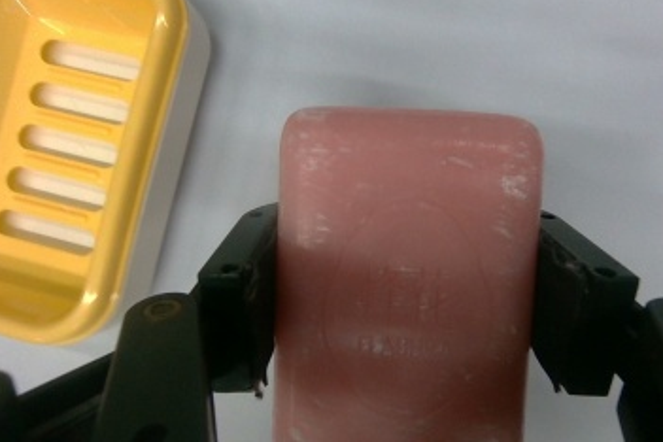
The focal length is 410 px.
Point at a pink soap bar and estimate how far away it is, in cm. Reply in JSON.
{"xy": [412, 182], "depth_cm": 6.9}
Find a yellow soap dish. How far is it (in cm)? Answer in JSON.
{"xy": [80, 61], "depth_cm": 16.0}
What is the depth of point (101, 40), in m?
0.158
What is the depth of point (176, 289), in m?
0.164
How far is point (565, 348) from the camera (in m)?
0.068
